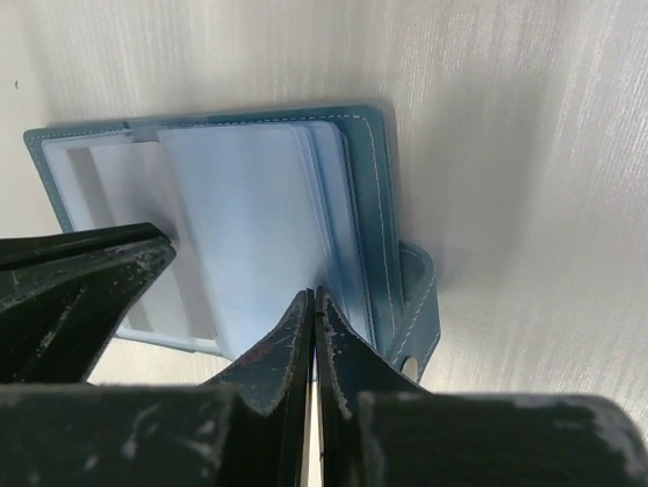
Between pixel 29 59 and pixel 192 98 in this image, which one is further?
pixel 29 59

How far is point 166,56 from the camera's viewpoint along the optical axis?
0.146 meters

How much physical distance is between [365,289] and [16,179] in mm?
186

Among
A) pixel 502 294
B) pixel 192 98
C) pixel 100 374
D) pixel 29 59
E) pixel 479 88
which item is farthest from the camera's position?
pixel 100 374

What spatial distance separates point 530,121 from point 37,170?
19.8cm

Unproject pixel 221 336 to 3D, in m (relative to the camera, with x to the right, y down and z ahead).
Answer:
(-0.042, 0.038, 0.187)

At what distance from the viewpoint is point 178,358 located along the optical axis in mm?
221

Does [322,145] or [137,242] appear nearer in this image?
[322,145]

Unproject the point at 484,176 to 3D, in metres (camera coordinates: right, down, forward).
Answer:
(0.041, -0.017, 0.116)

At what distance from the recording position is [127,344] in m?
0.238

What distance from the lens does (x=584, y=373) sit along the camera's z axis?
0.127 m

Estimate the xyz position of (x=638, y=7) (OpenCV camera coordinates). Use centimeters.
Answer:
(6.2, -4.6, 8.8)

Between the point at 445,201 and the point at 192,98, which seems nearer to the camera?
the point at 445,201

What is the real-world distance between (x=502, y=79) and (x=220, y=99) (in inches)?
3.33

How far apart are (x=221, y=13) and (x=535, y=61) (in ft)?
0.285

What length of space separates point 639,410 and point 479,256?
0.061 m

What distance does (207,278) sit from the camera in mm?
174

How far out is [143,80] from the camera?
0.156m

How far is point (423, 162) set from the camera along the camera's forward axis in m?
0.122

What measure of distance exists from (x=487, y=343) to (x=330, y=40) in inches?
3.88

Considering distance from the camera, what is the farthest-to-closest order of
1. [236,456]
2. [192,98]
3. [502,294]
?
[192,98] → [502,294] → [236,456]

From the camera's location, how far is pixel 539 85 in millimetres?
101

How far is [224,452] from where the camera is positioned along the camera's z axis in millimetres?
31
